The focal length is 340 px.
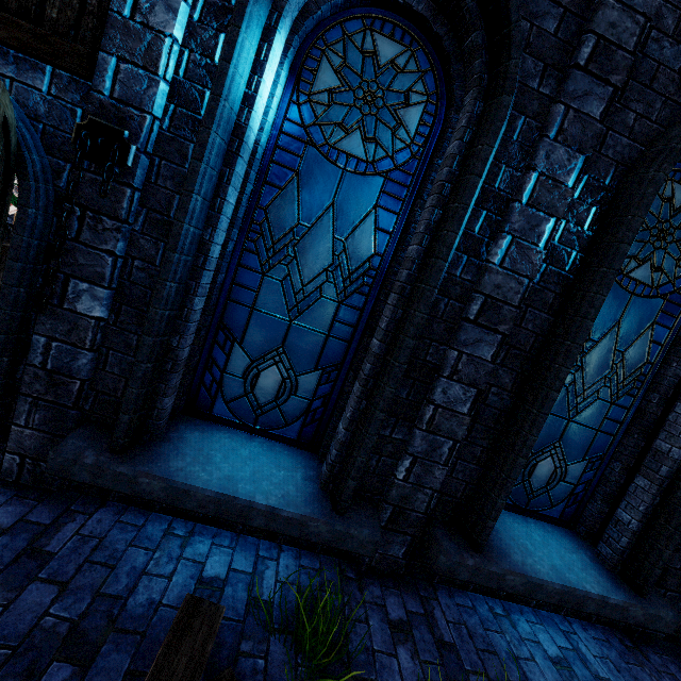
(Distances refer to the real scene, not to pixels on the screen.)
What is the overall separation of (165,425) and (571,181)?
375 cm

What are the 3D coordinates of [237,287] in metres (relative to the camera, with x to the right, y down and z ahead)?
(-0.90, -0.46, 2.97)

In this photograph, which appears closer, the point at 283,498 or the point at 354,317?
the point at 283,498

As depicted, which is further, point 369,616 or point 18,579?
point 369,616

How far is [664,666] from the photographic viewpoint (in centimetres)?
329

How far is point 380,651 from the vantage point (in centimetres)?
242

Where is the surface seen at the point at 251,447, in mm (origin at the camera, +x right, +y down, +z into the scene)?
(-801, 964, 3070)

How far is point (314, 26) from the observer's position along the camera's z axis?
265cm

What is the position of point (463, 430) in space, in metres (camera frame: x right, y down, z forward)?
(1.05, 0.77, 2.90)

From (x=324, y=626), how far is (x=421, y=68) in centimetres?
410

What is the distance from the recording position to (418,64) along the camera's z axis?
277cm

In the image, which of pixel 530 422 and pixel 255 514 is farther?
pixel 530 422

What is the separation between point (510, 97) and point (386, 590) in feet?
12.8

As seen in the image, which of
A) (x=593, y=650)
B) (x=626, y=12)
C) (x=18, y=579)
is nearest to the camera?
(x=18, y=579)

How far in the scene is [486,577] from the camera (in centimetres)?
282

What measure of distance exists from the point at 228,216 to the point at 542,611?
4707 mm

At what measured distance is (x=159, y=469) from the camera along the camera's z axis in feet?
8.13

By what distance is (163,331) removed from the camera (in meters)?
2.41

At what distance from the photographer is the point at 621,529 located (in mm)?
3342

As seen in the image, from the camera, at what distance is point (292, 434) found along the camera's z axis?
10.7 feet

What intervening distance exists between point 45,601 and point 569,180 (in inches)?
175

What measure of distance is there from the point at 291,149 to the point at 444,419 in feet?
8.47

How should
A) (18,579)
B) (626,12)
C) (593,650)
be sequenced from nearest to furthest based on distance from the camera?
(18,579)
(626,12)
(593,650)
